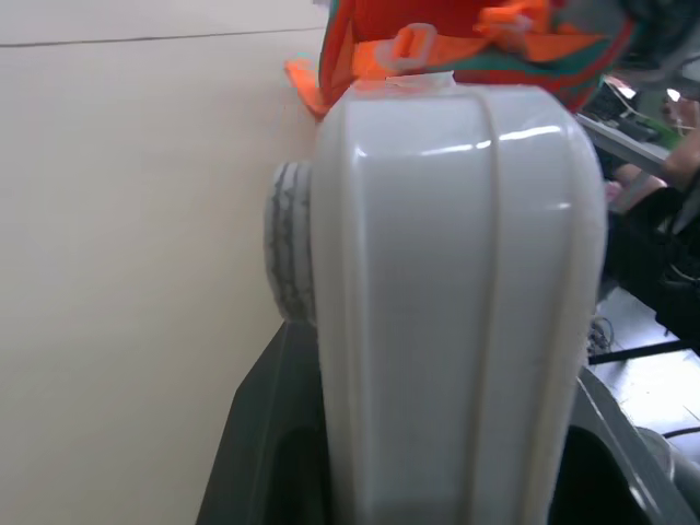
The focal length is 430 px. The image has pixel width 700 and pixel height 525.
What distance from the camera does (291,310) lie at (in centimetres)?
6.1

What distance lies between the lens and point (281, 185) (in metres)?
0.064

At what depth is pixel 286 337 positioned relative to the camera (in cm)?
7.4

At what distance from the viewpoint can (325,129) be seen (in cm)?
6.1

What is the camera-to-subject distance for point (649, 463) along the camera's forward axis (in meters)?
0.062

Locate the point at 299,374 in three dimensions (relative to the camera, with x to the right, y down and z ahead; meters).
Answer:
(-0.008, 0.017, 0.067)

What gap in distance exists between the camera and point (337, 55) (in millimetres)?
252

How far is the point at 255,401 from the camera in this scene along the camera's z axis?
0.209 ft

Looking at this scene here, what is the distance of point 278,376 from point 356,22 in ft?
0.734

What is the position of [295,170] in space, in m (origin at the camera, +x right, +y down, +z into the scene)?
(-0.008, -0.014, 0.064)

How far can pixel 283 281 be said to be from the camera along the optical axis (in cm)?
6.1

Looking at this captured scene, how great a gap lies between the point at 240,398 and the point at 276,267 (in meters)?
0.021
